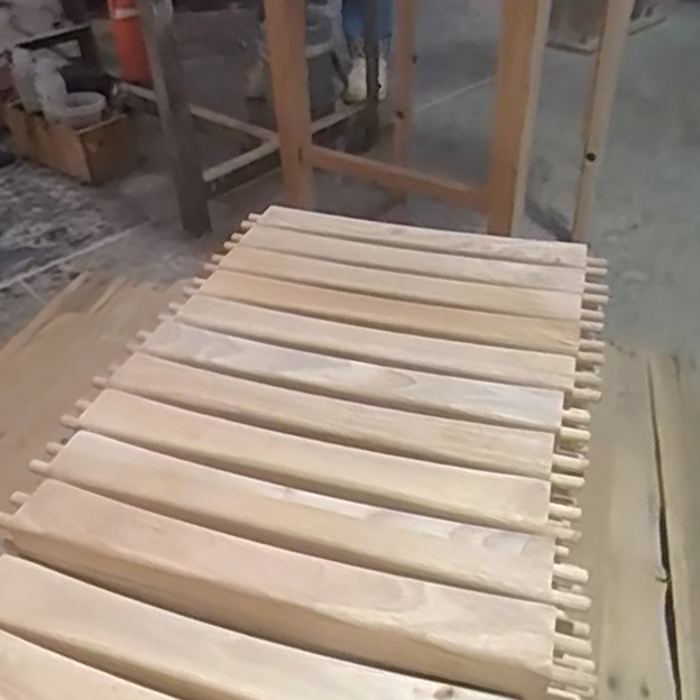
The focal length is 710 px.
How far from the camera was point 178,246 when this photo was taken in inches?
52.23

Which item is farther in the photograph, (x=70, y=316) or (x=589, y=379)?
(x=70, y=316)

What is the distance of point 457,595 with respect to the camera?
443 mm

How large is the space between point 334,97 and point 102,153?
0.565m

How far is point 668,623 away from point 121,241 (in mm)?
1116

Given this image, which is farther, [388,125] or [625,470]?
[388,125]

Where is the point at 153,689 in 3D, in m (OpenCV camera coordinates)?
(-0.120, 0.207, 0.436)

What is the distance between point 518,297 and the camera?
688 millimetres

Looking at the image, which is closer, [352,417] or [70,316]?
[352,417]

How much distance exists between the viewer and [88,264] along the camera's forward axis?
1.289 m

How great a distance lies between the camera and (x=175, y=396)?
0.594 meters

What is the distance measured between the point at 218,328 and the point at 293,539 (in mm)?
251

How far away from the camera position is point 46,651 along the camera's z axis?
0.454 metres

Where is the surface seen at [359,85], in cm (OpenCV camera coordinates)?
(2.7, -74.6, 201.2)

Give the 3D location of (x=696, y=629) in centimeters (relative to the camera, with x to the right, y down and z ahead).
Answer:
(28.9, 23.4, 59.6)

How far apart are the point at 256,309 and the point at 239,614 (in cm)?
31.0

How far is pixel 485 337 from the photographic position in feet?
2.099

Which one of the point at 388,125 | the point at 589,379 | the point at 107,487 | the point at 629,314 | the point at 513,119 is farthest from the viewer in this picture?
the point at 388,125

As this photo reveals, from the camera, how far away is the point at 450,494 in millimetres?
500

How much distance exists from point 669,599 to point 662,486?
13.6 cm

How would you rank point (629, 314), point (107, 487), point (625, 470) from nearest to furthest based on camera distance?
point (107, 487), point (625, 470), point (629, 314)

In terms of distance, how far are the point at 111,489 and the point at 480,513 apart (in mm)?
266

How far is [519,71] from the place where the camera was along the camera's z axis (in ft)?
2.767
